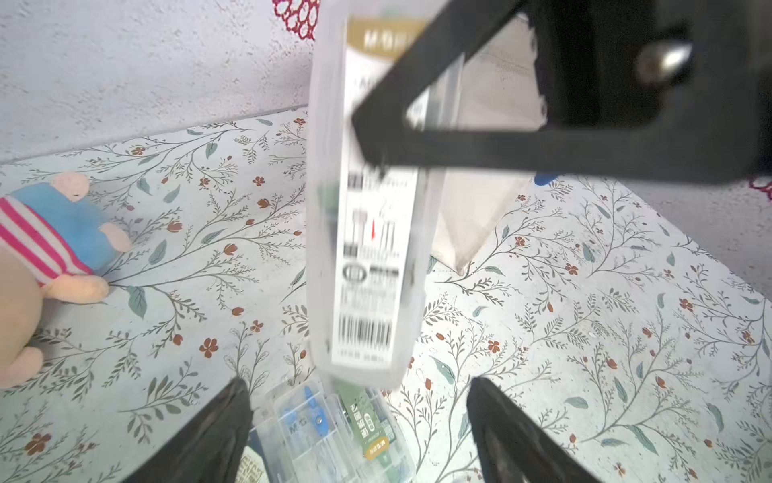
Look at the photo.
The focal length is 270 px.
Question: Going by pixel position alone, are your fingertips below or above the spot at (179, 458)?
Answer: above

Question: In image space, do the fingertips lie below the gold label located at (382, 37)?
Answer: yes

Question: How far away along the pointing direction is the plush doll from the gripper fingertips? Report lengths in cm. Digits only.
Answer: 14.2

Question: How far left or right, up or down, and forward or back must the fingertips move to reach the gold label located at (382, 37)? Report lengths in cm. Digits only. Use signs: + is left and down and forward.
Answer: [-0.4, -10.0, 2.3]

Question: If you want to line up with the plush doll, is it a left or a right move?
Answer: left

